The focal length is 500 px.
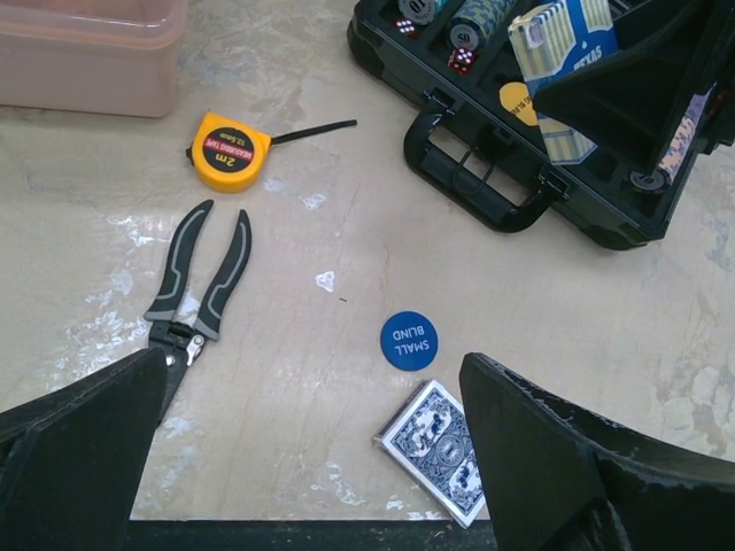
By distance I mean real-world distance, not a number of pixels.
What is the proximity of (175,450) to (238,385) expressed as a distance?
2.45 inches

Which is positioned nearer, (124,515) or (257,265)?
(124,515)

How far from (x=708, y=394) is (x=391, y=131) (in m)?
0.39

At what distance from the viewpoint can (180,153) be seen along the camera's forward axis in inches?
15.59

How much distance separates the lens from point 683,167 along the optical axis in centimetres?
47.5

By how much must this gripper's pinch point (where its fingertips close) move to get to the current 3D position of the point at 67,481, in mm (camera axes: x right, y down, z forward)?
(-40, 14, -59)

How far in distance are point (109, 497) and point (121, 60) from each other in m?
0.29

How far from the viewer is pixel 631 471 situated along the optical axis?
0.07 m

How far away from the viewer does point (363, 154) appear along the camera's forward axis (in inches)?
17.48

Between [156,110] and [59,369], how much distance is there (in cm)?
20.7

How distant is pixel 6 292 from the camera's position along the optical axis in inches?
13.12

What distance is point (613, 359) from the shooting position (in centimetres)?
46.4

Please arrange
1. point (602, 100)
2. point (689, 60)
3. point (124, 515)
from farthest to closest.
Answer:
point (602, 100) > point (689, 60) > point (124, 515)

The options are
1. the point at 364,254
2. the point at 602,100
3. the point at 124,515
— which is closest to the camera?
the point at 124,515

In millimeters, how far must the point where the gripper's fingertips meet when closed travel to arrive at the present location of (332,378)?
244

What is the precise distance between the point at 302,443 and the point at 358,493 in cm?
5.6

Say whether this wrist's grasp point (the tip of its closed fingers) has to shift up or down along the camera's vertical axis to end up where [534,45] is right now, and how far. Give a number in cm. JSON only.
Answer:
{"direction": "up", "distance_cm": 15.5}

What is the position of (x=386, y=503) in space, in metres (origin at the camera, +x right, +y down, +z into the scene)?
(0.013, 0.172, 0.373)

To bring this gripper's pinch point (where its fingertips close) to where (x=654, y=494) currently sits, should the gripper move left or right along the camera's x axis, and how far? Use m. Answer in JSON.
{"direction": "right", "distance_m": 0.052}

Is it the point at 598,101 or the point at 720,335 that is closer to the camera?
the point at 598,101

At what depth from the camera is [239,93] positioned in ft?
1.39

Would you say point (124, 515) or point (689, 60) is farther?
point (689, 60)

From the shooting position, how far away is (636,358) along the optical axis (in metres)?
0.47

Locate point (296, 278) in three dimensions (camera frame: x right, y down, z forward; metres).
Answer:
(-0.058, 0.002, 0.397)

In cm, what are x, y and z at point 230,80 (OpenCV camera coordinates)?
(-12.1, -17.0, 42.5)

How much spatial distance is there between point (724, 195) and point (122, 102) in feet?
1.99

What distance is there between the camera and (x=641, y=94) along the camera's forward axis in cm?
25.4
